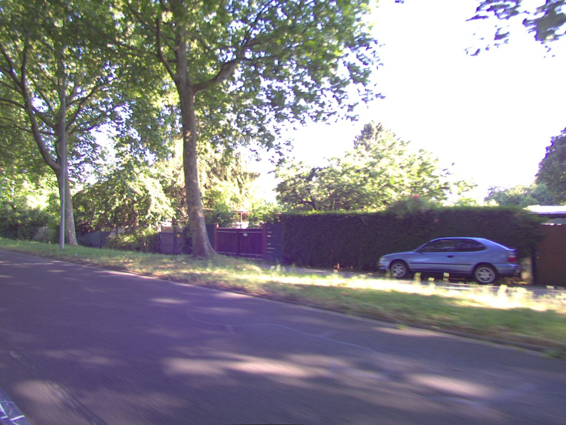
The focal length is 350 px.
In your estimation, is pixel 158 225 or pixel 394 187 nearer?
pixel 394 187

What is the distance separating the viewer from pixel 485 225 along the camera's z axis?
39.7 ft

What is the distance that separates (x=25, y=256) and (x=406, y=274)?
15.4 metres

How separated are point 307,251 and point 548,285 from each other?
28.7ft

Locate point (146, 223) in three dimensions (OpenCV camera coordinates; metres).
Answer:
(-10.19, 0.81, 25.99)

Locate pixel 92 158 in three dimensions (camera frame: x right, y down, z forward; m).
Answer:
(-11.40, -3.18, 20.70)

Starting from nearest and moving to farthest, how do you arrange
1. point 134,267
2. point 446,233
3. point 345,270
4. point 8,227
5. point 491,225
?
point 134,267 < point 491,225 < point 446,233 < point 345,270 < point 8,227

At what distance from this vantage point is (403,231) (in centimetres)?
1379

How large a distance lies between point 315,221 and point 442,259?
6.16 metres

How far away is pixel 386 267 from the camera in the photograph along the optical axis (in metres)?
12.1

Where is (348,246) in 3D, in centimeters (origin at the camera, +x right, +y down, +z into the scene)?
(278, 140, 1510)

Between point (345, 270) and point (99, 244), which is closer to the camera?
point (345, 270)

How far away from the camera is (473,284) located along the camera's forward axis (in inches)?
420

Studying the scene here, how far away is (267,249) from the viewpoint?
18246 mm

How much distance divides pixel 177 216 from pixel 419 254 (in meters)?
17.4

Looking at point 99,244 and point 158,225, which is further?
point 99,244

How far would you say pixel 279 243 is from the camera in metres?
17.7

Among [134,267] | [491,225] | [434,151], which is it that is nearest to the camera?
[134,267]

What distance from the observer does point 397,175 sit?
1739cm

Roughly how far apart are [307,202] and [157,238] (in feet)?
36.6

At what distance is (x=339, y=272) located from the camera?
1470 cm

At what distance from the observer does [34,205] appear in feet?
155

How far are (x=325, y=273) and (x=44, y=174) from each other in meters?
22.0
